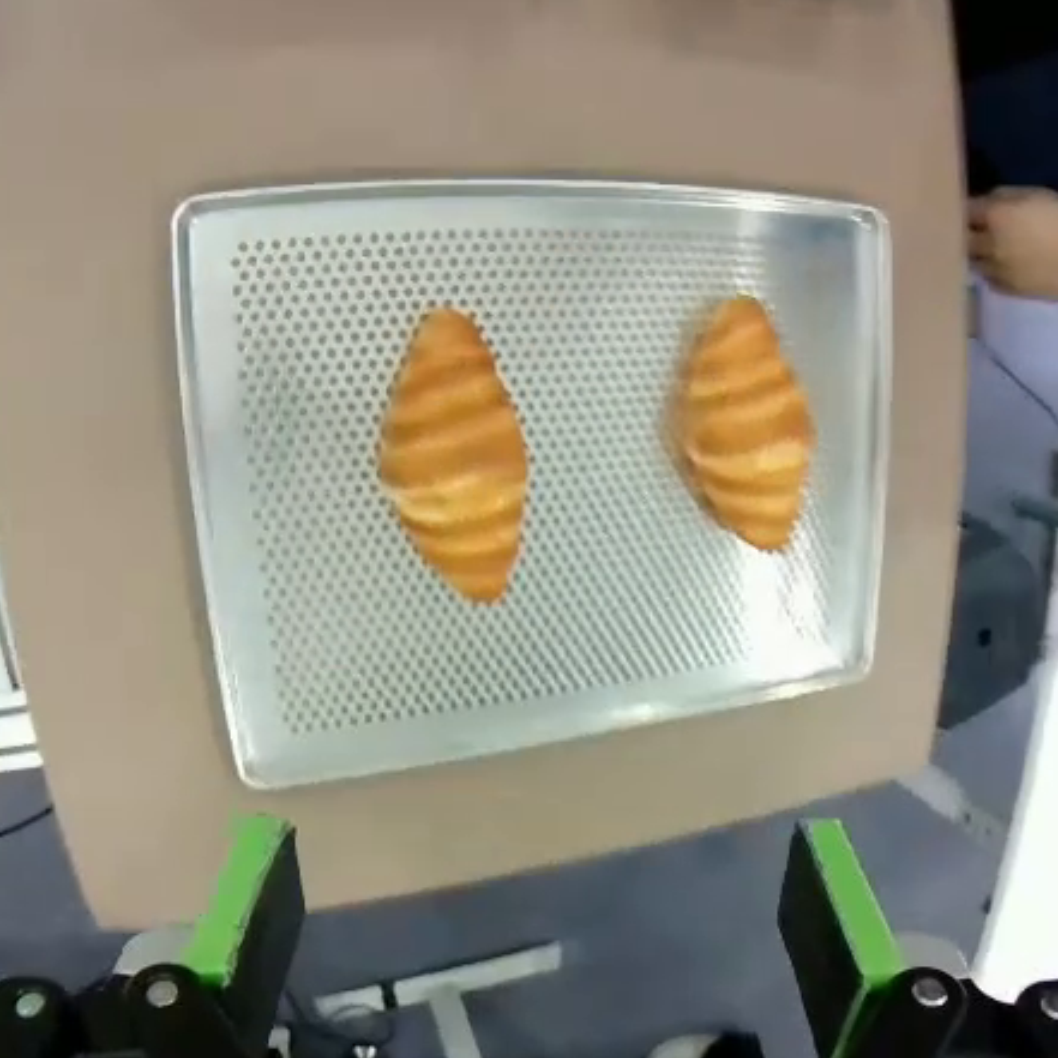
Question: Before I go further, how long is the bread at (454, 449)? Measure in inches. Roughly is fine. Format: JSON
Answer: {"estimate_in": 5}

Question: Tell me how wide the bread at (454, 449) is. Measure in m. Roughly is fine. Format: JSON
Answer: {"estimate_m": 0.07}

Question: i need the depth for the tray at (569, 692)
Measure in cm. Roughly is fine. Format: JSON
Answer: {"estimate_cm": 51}

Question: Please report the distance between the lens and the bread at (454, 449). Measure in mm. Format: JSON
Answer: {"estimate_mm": 401}

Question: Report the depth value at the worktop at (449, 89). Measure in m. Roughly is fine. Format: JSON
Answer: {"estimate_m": 0.39}

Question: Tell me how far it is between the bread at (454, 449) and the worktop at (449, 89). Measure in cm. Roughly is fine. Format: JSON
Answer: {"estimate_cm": 19}

